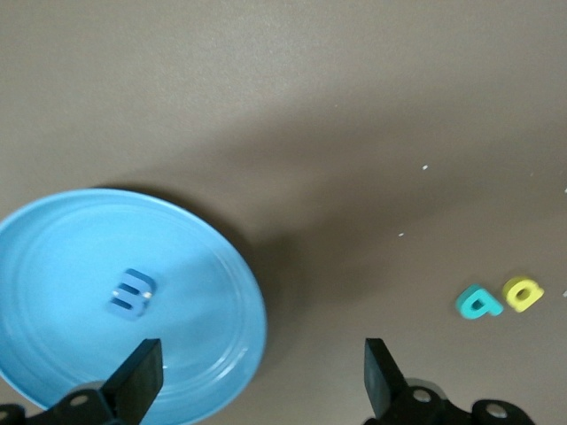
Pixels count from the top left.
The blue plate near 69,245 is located 6 in from the end effector's fingertips.
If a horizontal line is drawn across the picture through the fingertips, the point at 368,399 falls below it.
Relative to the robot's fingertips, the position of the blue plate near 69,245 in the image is higher.
